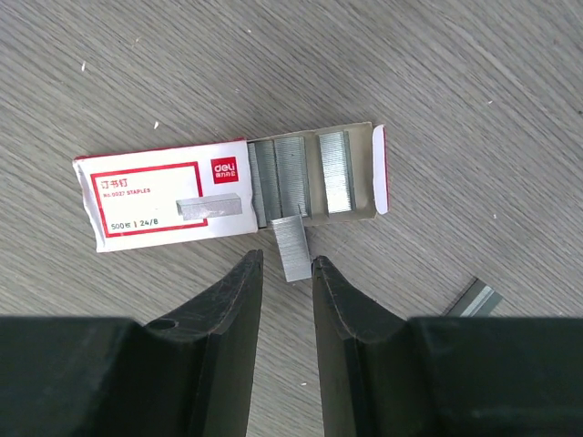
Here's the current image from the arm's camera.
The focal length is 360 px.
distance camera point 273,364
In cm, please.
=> The camera is 18.0 centimetres from point 273,364.
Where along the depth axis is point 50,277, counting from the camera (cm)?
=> Roughly 15.9 centimetres.
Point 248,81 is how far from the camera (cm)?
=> Estimated at 14.7 centimetres.
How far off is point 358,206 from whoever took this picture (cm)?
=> 16.2 centimetres, roughly.
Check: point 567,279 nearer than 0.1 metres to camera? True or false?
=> false
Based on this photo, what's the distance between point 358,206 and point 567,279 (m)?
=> It's about 0.120 metres.
